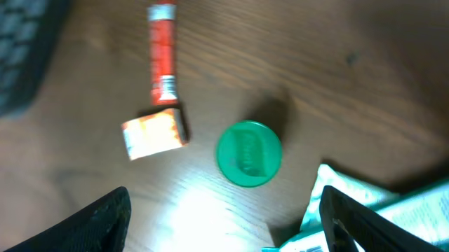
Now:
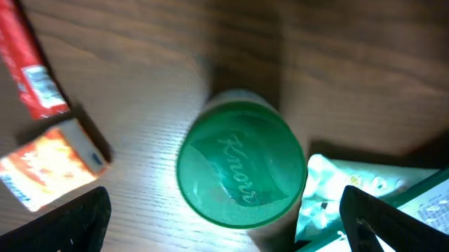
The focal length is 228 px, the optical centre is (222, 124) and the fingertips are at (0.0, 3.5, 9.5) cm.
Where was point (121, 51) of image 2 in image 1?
[218, 78]
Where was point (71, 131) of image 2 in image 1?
[176, 114]
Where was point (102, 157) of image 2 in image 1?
[185, 137]
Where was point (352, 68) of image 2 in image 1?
[355, 115]
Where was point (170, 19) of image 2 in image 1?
[251, 66]
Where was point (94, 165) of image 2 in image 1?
[182, 138]
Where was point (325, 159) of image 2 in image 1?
[330, 169]
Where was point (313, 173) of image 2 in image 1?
[320, 178]
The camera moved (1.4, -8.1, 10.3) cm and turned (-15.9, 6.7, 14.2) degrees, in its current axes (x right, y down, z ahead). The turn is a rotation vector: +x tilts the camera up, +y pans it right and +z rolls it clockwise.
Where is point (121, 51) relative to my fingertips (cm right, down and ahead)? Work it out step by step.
Match in image 1: (218, 78)
Lens distortion: small
With the camera's turn undone = (218, 78) rotated by (15.9, -6.7, -14.2) degrees = (168, 12)
Parallax in x = 168 - 121 = 47 px
Pixels from centre = 168 - 222 = -54 px
Depth = (focal length × move right - pixels from centre × move ahead) / parallax = (228 × 1.4 - (-54) × 10.3) / 47 = (319.2 - (-556.2)) / 47 = 875.4 / 47 = 18.6 cm
Right of the camera ≈ -8.3 cm
Down from the camera ≈ -6.1 cm
Offset = (right, down, depth) - fingertips = (-8.3, -6.1, 18.6) - (0.0, 3.5, 9.5) = (-8.3, -9.6, 9.1) cm
Between the fingers? no
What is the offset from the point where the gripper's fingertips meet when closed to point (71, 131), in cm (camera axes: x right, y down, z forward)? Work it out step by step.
Match in image 1: (176, 114)
Lens distortion: small
With the camera's turn undone = (176, 114) rotated by (15.9, -6.7, -14.2) degrees = (135, 64)
Parallax in y = 64 - 131 = -67 px
Pixels from centre = 64 - 124 = -60 px
Depth = (focal length × move down - pixels from centre × move ahead) / parallax = (228 × (-8.1) - (-60) × 10.3) / (-67) = (-1846.8 - (-618)) / (-67) = -1228.8 / (-67) = 18.3 cm
Right of the camera = (x - centre x) × depth / focal length = (71 - 222) × 18.3 / 228 = -12.1 cm
Down from the camera = (y - centre y) × depth / focal length = (131 - 124) × 18.3 / 228 = 0.6 cm
Offset = (right, down, depth) - fingertips = (-12.1, 0.6, 18.3) - (0.0, 3.5, 9.5) = (-12.1, -2.9, 8.8) cm
Between the fingers? no
